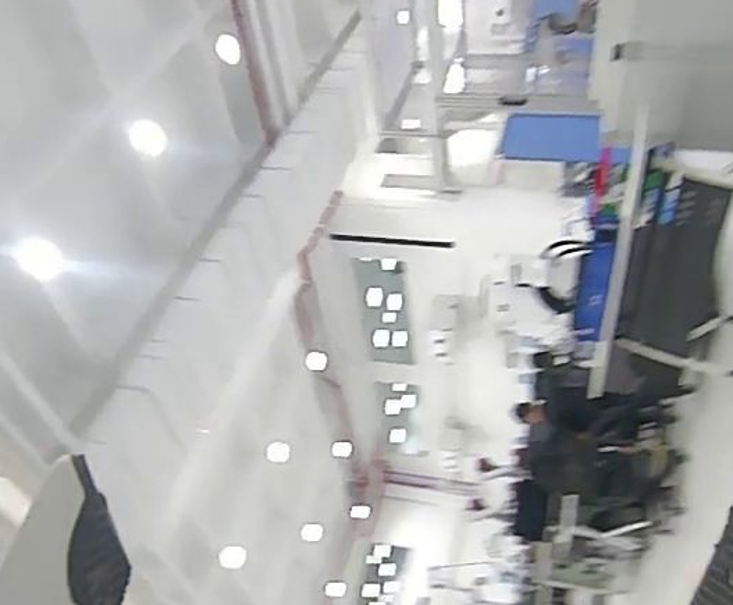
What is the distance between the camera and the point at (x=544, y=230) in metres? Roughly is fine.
approximately 6.9 meters
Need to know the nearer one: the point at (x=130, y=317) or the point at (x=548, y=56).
the point at (x=548, y=56)
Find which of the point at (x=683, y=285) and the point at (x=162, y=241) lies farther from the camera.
the point at (x=162, y=241)
